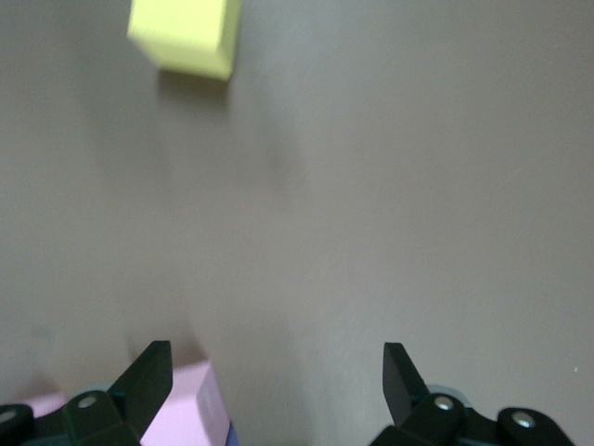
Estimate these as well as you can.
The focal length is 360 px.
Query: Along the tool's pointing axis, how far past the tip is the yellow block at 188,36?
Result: 9.4 cm.
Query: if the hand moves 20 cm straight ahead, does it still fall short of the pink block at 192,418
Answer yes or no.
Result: No.
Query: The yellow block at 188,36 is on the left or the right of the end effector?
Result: Left.
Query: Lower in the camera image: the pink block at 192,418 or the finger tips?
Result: The pink block at 192,418.
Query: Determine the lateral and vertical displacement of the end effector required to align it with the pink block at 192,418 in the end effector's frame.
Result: Left 6.9 cm, down 8.8 cm.
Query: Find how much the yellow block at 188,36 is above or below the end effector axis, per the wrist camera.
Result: Up 18.4 cm.
